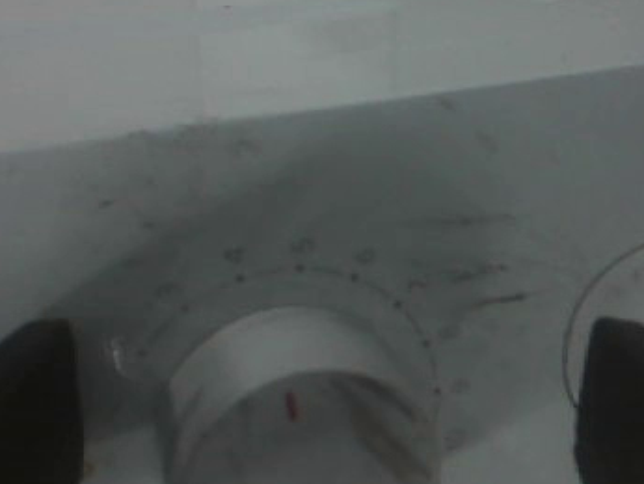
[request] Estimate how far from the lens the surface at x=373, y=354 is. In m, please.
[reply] 0.129 m
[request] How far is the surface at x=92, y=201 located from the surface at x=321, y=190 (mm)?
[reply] 31 mm
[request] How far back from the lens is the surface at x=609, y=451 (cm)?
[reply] 11.3 cm
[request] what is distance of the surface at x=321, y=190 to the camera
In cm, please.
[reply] 12.9 cm
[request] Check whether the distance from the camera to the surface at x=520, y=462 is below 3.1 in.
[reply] No
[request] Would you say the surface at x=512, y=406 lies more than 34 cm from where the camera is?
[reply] No
